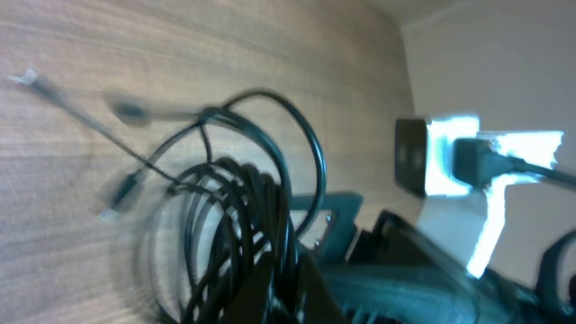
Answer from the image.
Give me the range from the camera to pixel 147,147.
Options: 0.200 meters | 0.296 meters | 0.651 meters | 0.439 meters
0.296 meters
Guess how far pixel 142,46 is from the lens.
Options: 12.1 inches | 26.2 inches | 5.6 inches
12.1 inches
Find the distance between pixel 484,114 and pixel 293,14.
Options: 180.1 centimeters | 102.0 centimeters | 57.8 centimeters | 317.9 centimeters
57.8 centimeters
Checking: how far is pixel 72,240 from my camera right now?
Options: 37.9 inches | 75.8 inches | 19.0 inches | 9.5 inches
9.5 inches
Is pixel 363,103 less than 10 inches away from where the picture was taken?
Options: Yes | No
No
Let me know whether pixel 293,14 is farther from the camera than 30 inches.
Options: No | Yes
No
